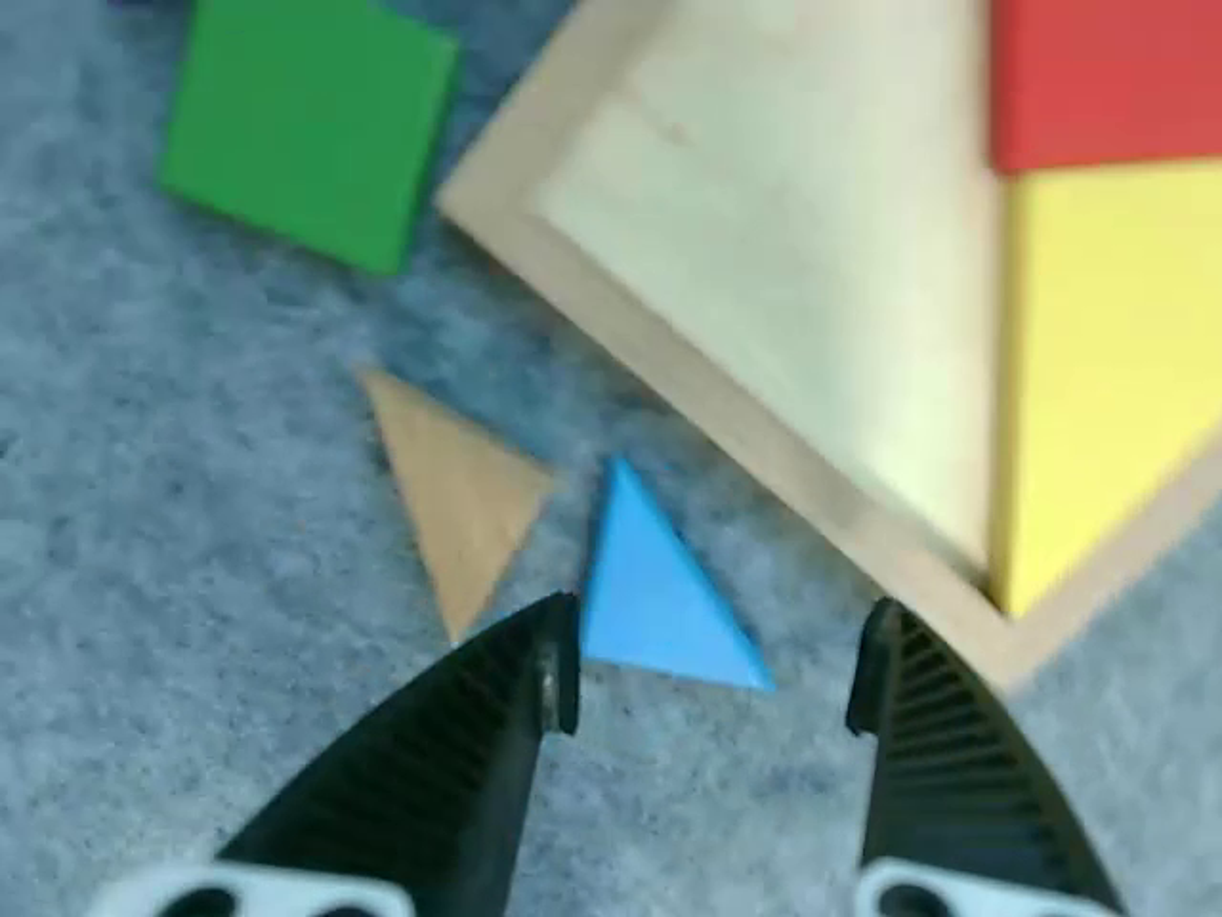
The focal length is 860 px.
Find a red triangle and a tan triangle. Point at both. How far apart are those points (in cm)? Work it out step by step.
Red triangle: pixel (1110, 75), depth ≈ 11.8 cm
Tan triangle: pixel (459, 497), depth ≈ 13.8 cm
Offset across the image ≈ 11.0 cm
Depth offset = 13.8 - 11.8 = 2.0 cm
Total distance = √(offset across the image² + depth offset²) = √(11.0² + 2.0²) = 11.2 cm
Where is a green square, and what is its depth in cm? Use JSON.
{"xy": [304, 125], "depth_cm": 12.2}
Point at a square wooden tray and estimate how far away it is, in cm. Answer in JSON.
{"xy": [766, 247], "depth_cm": 13.2}
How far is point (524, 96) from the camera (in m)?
0.121
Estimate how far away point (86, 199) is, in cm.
13.3
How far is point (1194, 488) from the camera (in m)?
0.135
